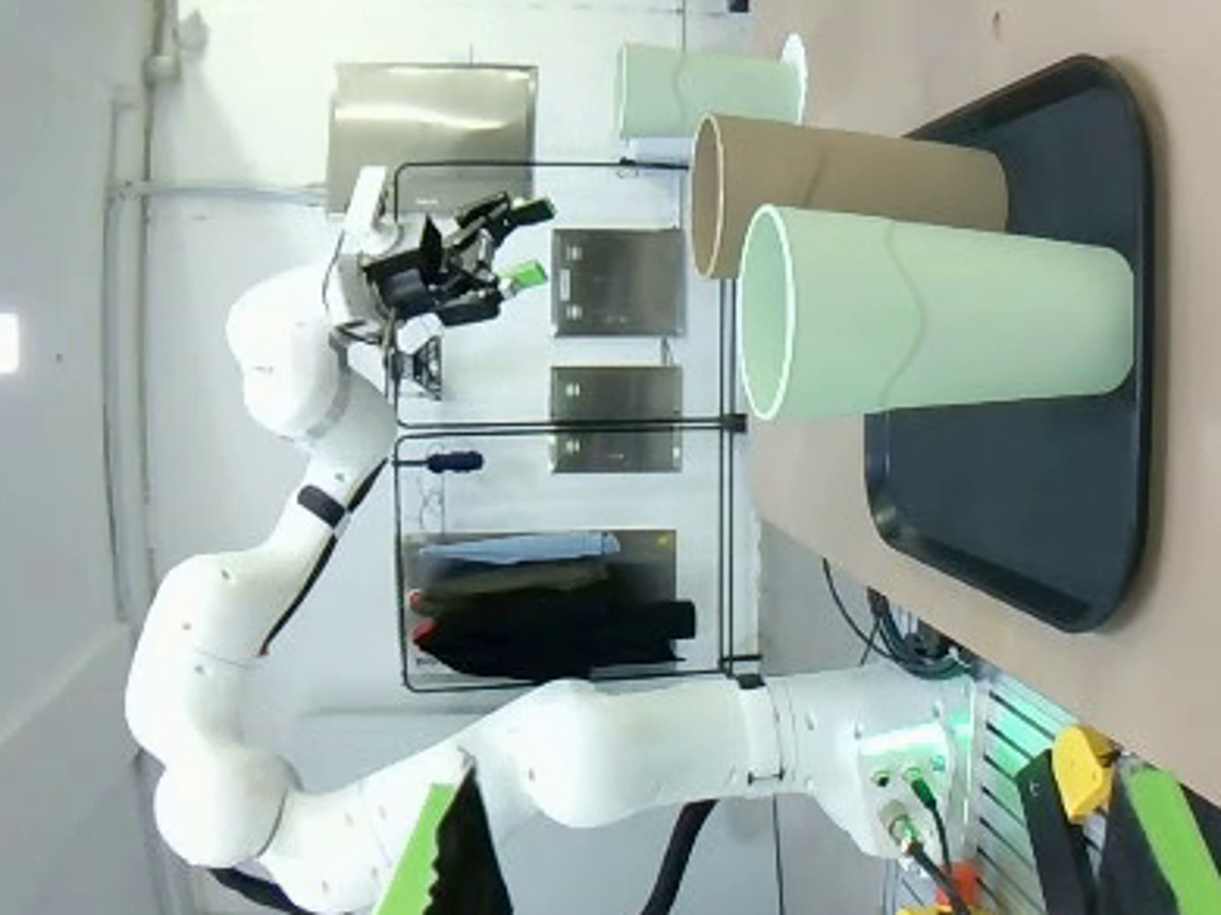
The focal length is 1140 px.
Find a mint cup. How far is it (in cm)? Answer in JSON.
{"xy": [871, 314], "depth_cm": 42.3}
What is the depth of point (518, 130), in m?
4.17
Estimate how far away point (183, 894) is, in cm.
402.3
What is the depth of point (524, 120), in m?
4.17
